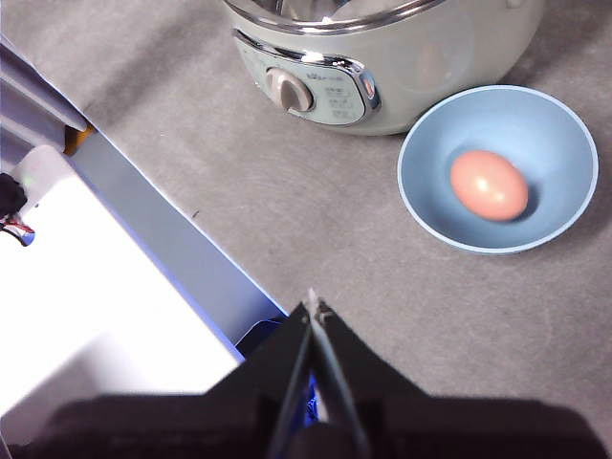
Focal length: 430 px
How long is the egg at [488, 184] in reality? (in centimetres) At full length, the egg at [488, 184] measures close to 5.9 centimetres.
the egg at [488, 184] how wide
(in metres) The span of the egg at [488, 184] from edge to edge is 0.041 metres.
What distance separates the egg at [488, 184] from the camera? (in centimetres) Seen from the camera, the egg at [488, 184] lies at a depth of 29.9 centimetres.
